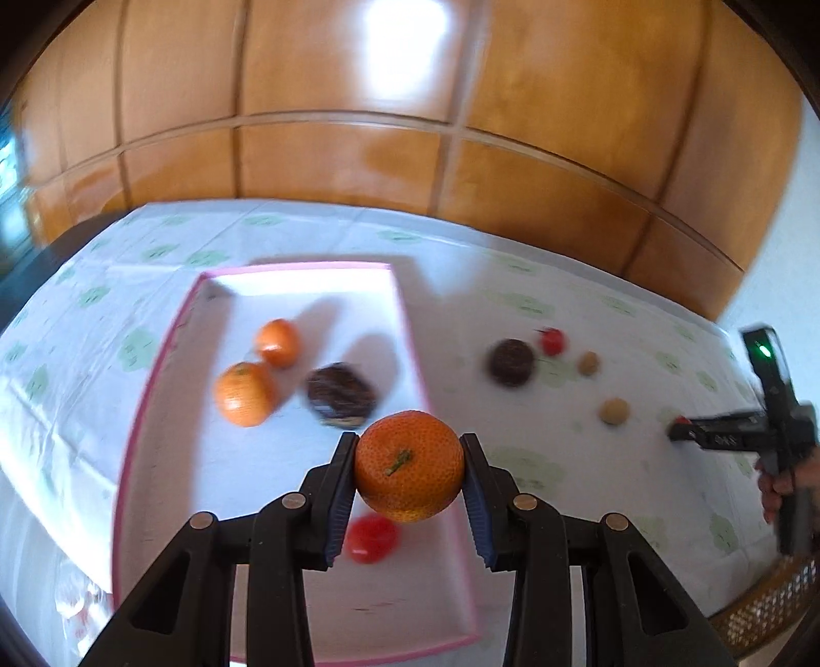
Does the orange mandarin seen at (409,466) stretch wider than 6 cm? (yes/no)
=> No
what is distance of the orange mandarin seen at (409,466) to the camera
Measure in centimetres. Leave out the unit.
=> 9.0
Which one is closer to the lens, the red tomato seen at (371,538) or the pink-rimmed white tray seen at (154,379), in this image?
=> red tomato
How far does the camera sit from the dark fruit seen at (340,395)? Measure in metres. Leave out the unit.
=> 0.176
